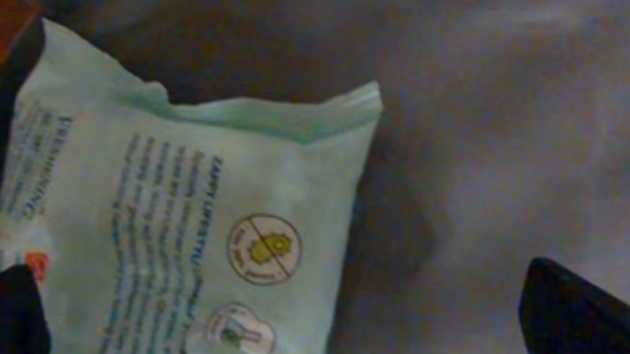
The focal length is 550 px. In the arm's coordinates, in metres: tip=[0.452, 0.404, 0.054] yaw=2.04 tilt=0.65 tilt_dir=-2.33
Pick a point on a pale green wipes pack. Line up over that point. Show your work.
Pale green wipes pack: at (184, 241)
Spot straight below the gripper: (286, 287)
Offset right in the image ≈ -0.018 m
Offset up in the image ≈ 0.008 m
Image right, in the arm's axes = (cos(yaw), sin(yaw)) = (cos(2.04), sin(2.04)) = (-0.452, 0.892)
Image up, in the arm's axes = (-sin(yaw), cos(yaw)) = (-0.892, -0.452)
Move = offset right × image right + offset up × image up = -0.018 × (-0.452, 0.892) + 0.008 × (-0.892, -0.452) = (0.001, -0.020) m
Target = tip + move = (0.452, 0.404) + (0.001, -0.020) = (0.453, 0.384) m
Length of the move = √(0.001² + (-0.020)²) = 0.02002 m
Lined up before moving (within 0.02 m)? 0.02002 ≥ 0.02, so no
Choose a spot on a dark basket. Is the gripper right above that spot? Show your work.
Dark basket: at (553, 63)
Spot straight below the gripper: (286, 287)
Offset right in the image ≈ 0.052 m
Offset up in the image ≈ 0.044 m
Image right, in the arm's axes = (cos(yaw), sin(yaw)) = (cos(2.04), sin(2.04)) = (-0.452, 0.892)
Image up, in the arm's axes = (-sin(yaw), cos(yaw)) = (-0.892, -0.452)
Move = offset right × image right + offset up × image up = 0.052 × (-0.452, 0.892) + 0.044 × (-0.892, -0.452) = (-0.063, 0.026) m
Target = tip + move = (0.452, 0.404) + (-0.063, 0.026) = (0.389, 0.430) m
Length of the move = √((-0.063)² + 0.026²) = 0.068 m
Lined up (within 0.02 m)? 0.068 ≥ 0.02, so no
